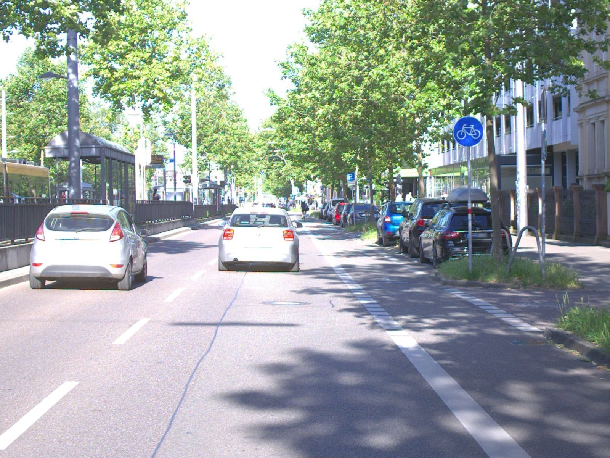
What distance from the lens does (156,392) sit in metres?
10.4

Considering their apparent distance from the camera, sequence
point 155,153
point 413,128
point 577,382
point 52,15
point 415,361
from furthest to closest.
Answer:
point 155,153
point 413,128
point 52,15
point 415,361
point 577,382

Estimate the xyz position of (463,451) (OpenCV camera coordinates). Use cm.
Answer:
(99, 138, 816)

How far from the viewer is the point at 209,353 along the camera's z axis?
43.1ft

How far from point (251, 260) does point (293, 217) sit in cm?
137

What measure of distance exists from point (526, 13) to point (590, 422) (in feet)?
58.9

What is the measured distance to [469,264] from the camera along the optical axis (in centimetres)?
2562

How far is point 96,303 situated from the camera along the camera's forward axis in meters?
18.5

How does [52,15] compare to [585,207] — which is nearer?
[52,15]

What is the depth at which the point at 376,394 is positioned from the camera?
1051 cm

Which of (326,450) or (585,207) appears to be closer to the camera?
(326,450)

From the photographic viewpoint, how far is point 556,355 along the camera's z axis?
1344 centimetres

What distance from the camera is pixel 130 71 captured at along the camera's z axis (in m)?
58.0

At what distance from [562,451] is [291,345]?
5861 mm

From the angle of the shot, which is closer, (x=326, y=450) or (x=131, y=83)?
(x=326, y=450)

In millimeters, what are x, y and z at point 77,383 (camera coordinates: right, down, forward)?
(-1876, 1266, 10766)

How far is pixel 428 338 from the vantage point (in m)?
14.8

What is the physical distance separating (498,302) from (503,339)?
198 inches

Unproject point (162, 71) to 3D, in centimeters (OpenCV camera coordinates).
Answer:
(-611, -671, 5612)

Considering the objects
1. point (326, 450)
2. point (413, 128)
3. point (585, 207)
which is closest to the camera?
point (326, 450)

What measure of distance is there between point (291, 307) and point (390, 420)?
921 centimetres

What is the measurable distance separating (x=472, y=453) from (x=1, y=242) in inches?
688

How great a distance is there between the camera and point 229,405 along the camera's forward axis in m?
9.82
